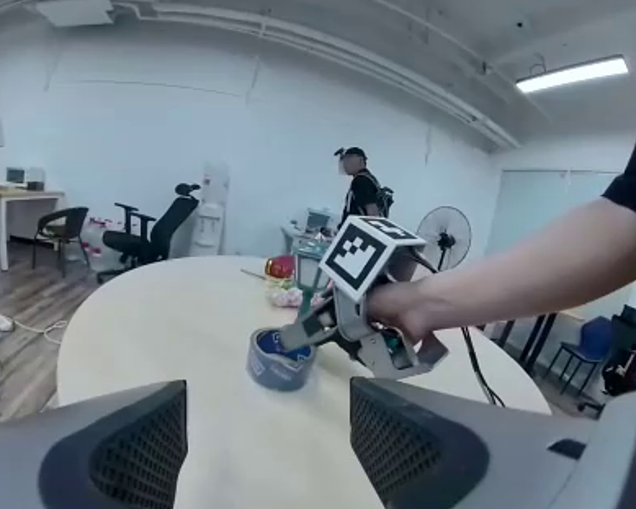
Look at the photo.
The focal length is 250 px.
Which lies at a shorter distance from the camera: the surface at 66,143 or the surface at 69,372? surface at 69,372
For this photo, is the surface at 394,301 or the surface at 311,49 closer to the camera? surface at 394,301
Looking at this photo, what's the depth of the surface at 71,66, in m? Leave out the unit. 1.70
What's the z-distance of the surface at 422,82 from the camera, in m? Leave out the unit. 2.64
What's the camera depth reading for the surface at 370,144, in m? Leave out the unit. 3.16
